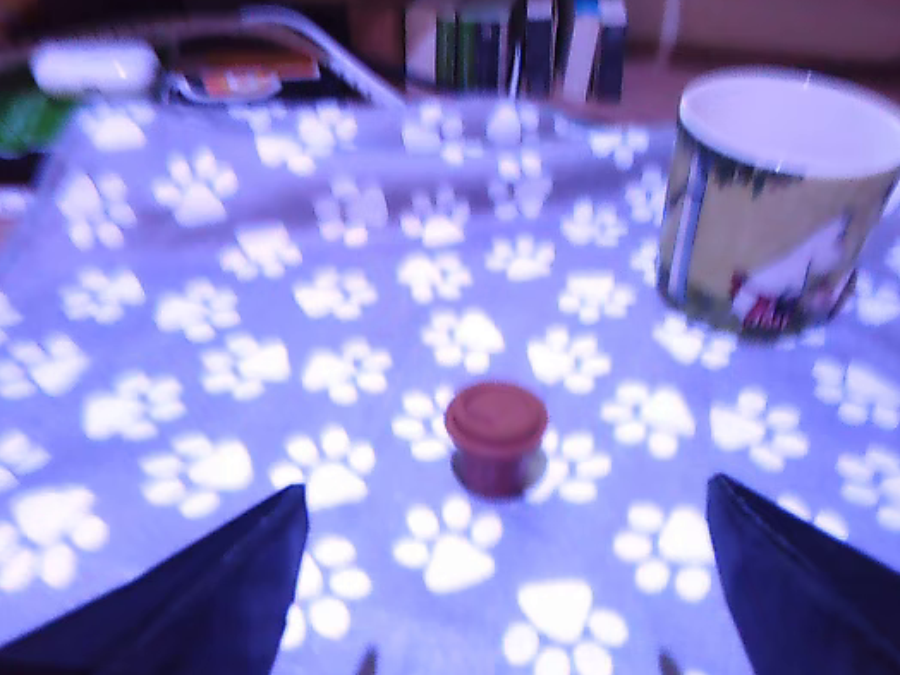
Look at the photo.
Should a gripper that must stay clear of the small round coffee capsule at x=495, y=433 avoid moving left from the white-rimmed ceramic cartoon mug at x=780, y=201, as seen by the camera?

Yes.

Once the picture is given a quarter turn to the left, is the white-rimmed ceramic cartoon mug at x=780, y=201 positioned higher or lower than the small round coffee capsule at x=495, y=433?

Higher.

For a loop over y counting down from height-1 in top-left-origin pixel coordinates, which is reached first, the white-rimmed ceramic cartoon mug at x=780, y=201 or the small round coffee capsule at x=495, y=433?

The small round coffee capsule.

